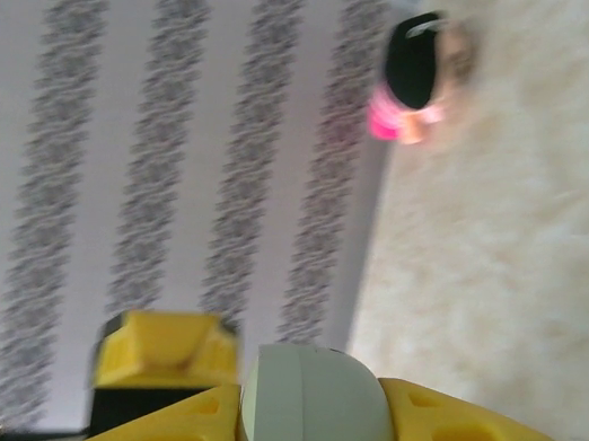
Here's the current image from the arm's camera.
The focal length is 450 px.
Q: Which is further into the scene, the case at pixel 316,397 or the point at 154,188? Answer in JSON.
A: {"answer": "point at 154,188"}
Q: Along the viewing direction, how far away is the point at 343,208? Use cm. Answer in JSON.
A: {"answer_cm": 73.4}
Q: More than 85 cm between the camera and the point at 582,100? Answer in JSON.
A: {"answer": false}
